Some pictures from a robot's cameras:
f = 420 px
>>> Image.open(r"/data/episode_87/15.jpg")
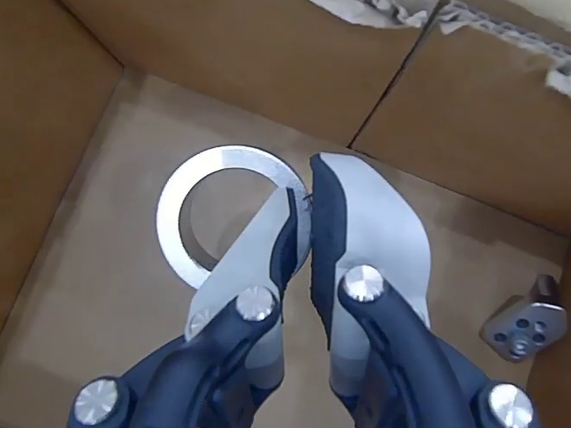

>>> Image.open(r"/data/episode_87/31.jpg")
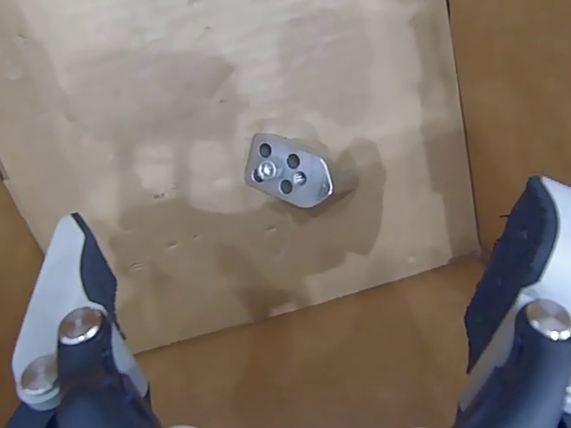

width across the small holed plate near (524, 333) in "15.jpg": 0.031 m
